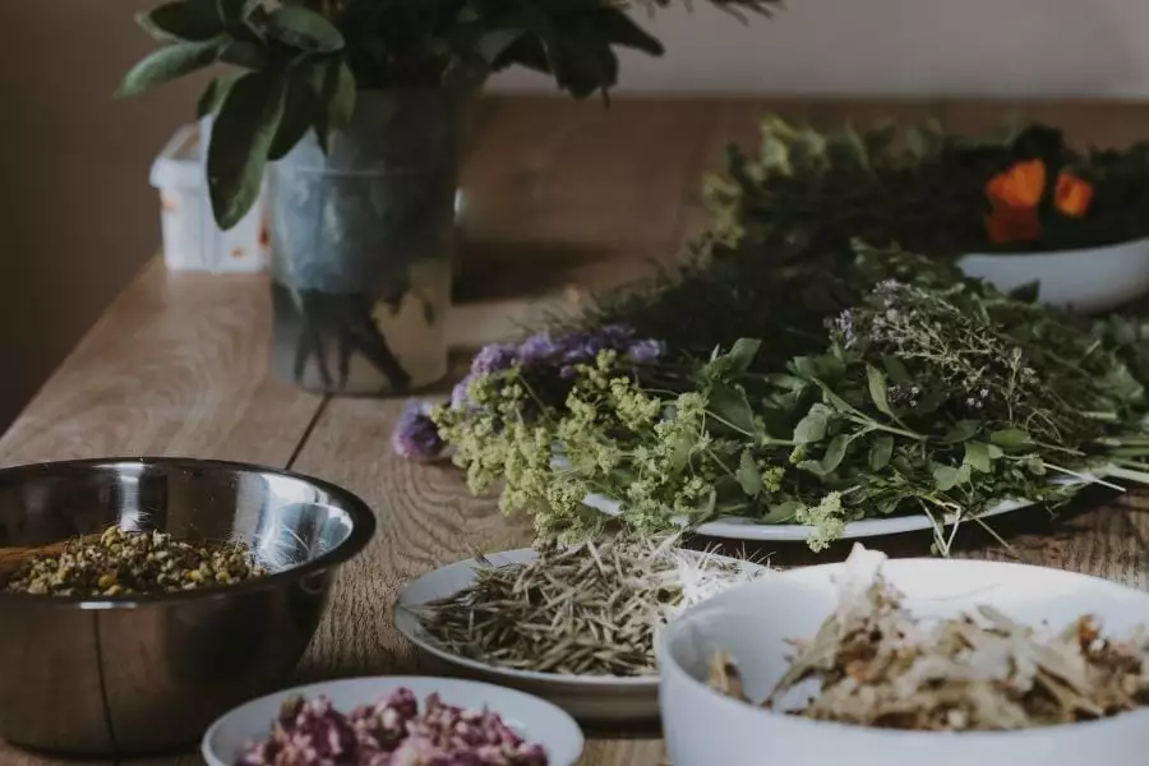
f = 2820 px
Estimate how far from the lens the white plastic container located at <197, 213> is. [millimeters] 2226
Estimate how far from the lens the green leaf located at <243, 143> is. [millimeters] 1717
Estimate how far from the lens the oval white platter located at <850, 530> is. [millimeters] 1548
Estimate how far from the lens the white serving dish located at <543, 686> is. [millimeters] 1339
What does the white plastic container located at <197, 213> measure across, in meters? 0.113
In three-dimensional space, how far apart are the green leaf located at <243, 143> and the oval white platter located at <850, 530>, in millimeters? 452
